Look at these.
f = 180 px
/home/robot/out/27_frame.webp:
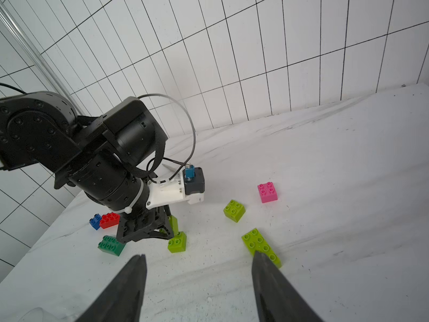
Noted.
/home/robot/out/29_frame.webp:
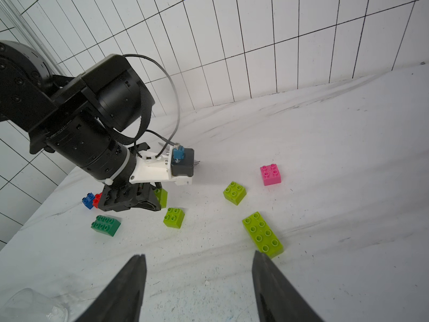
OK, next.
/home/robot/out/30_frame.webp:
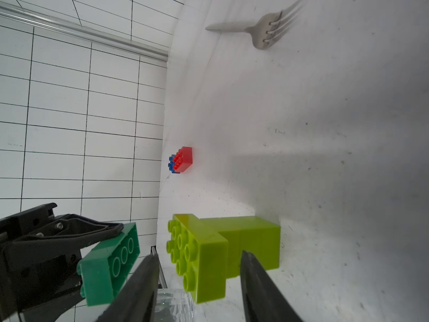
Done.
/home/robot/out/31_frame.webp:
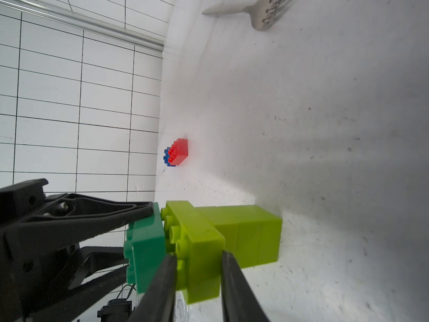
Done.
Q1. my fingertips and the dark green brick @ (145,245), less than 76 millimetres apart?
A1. yep

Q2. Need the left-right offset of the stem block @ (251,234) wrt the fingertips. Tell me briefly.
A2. Roughly 36 millimetres right.

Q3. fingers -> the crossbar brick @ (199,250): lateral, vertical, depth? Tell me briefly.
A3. Move 0 millimetres right, 11 millimetres up and 1 millimetre back.

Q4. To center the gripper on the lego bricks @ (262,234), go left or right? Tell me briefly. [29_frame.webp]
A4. I'm going with right.

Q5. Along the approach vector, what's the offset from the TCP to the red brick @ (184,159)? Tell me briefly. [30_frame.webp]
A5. I'd say 245 millimetres.

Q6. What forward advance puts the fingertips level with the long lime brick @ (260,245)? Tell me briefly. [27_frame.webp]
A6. 150 millimetres ahead.

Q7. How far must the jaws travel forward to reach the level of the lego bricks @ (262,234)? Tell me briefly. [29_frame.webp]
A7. 142 millimetres forward.

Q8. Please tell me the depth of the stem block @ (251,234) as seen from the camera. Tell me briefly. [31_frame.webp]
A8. The camera is 124 millimetres from the stem block @ (251,234).

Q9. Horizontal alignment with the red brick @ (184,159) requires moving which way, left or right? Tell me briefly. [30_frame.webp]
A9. Pretty sure it's left.

